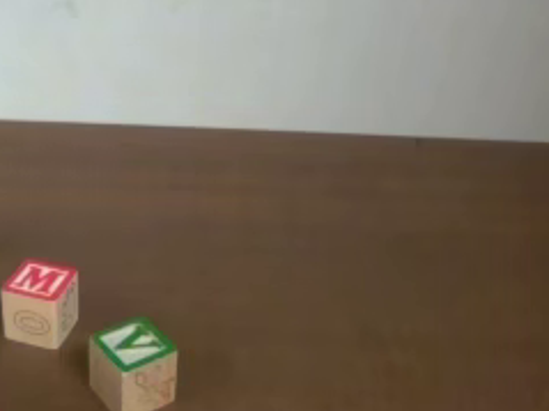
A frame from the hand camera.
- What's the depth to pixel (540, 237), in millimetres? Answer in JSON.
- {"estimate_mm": 523}
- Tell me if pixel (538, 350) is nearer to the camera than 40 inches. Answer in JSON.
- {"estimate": true}
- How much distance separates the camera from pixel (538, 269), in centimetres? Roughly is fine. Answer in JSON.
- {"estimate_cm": 49}
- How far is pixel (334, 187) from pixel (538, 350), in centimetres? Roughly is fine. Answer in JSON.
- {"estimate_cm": 19}
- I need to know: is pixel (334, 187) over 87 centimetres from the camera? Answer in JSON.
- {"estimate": false}
